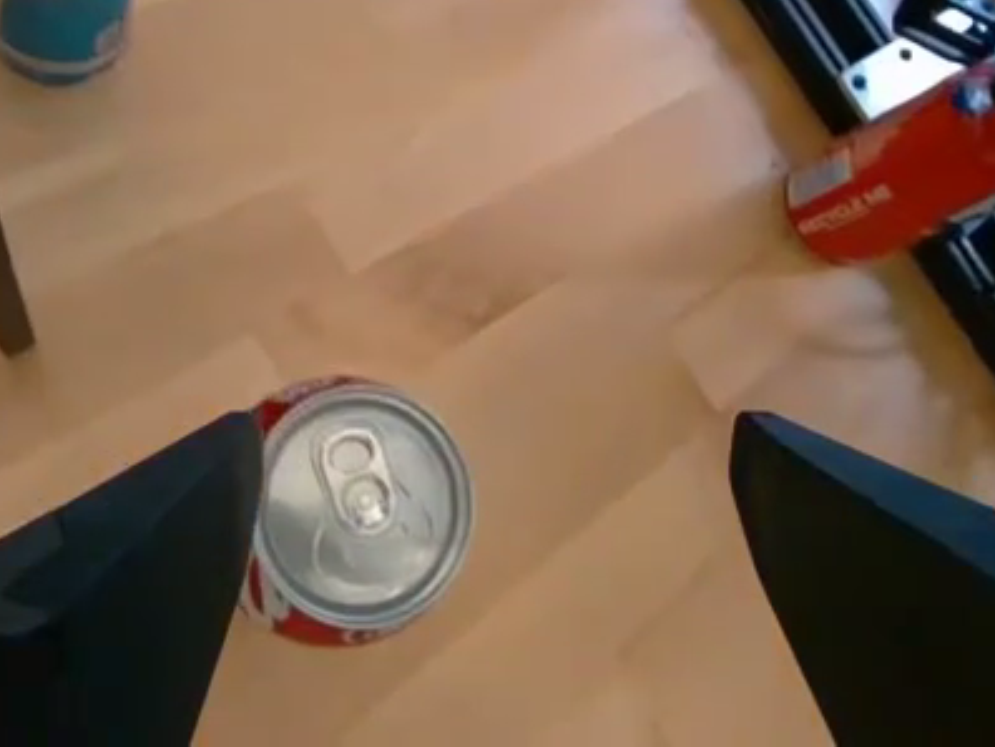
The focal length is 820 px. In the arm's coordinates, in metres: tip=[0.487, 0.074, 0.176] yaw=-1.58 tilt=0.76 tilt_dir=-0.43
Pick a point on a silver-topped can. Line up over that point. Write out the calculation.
Silver-topped can: at (368, 511)
Going straight down, the gripper lands at: (360, 490)
Offset right in the image: about 0.001 m
Offset up in the image: about -0.004 m
Image right, in the arm's axes = (cos(yaw), sin(yaw)) = (cos(-1.58), sin(-1.58)) = (-0.009, -1.000)
Image up, in the arm's axes = (-sin(yaw), cos(yaw)) = (1.000, -0.009)
Move = offset right * image right + offset up * image up = 0.001 * (-0.009, -1.000) + (-0.004) * (1.000, -0.009) = (-0.004, -0.001) m
Target = tip + move = (0.487, 0.074) + (-0.004, -0.001) = (0.483, 0.073) m
Length of the move = sqrt((-0.004)^2 + (-0.001)^2) = 0.004 m
Lined up to begin with (within 0.02 m)? 0.004 < 0.02, so yes
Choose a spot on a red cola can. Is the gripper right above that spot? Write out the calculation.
Red cola can: at (948, 157)
Going straight down, the gripper lands at: (360, 490)
Offset right in the image: about 0.241 m
Offset up in the image: about 0.136 m
Image right, in the arm's axes = (cos(yaw), sin(yaw)) = (cos(-1.58), sin(-1.58)) = (-0.009, -1.000)
Image up, in the arm's axes = (-sin(yaw), cos(yaw)) = (1.000, -0.009)
Move = offset right * image right + offset up * image up = 0.241 * (-0.009, -1.000) + 0.136 * (1.000, -0.009) = (0.134, -0.242) m
Target = tip + move = (0.487, 0.074) + (0.134, -0.242) = (0.621, -0.168) m
Length of the move = sqrt(0.134^2 + (-0.242)^2) = 0.277 m
Lined up (within 0.02 m)? 0.277 >= 0.02, so no
